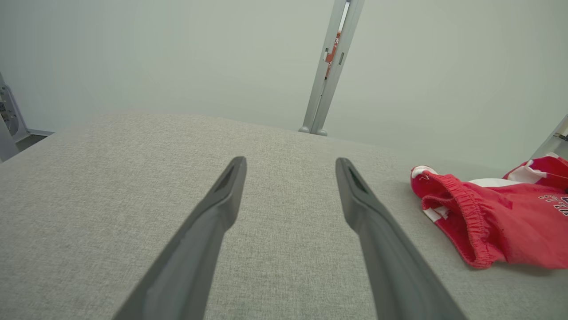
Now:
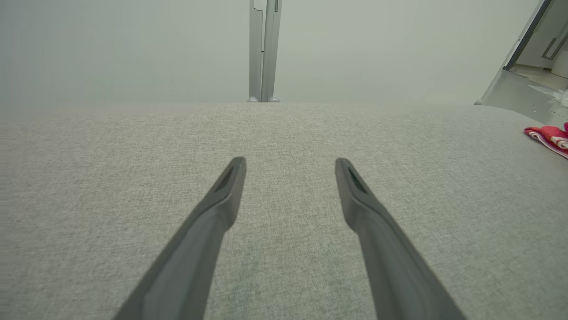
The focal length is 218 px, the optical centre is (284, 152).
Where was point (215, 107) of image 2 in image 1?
[288, 136]
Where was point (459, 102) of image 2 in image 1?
[500, 164]
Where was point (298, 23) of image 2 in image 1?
[355, 76]
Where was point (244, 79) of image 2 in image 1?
[301, 114]
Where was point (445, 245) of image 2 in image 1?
[442, 258]
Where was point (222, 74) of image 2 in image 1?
[285, 107]
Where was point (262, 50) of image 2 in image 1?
[321, 93]
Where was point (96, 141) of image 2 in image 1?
[218, 146]
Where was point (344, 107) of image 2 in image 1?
[385, 152]
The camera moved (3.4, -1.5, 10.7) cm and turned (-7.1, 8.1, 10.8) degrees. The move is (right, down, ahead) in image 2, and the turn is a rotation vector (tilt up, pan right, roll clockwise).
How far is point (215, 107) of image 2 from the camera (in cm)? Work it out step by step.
Match in image 1: (288, 136)
Lens distortion: small
With the camera's turn undone = (288, 136) rotated by (7.1, -8.1, -10.8) degrees = (251, 111)
Parallax in x = 251 − 215 = 36 px
Pixels from centre = 251 − 284 = -33 px
Depth = (focal length × move right − pixels from centre × move ahead) / parallax = (218 × 3.4 − (-33) × 10.7) / 36 = (741.2 − (-353.1)) / 36 = 1094.3 / 36 = 30.4 cm
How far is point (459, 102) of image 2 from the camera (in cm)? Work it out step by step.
Match in image 1: (500, 164)
Lens distortion: too large to triangulate
Depth ≈ 91.4 cm
